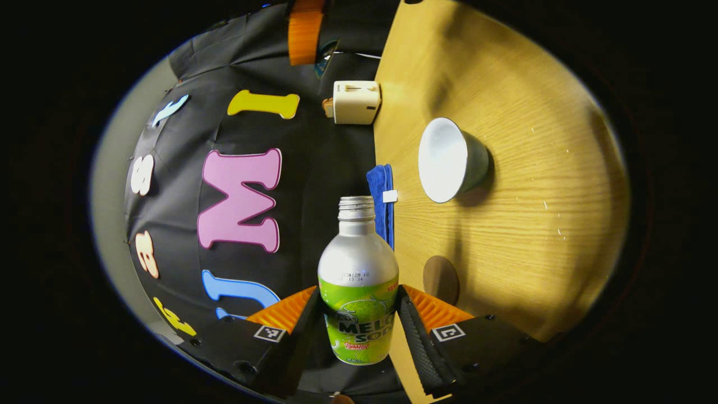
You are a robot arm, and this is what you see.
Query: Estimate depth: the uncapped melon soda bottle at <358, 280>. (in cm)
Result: Approximately 9.7 cm.
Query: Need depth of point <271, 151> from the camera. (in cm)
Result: 42.6 cm.
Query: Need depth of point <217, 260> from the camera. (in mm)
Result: About 366 mm.
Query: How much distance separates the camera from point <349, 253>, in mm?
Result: It's roughly 106 mm from the lens.
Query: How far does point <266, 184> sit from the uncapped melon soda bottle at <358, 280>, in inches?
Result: That's roughly 16.2 in.
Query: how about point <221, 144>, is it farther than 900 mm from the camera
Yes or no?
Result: no
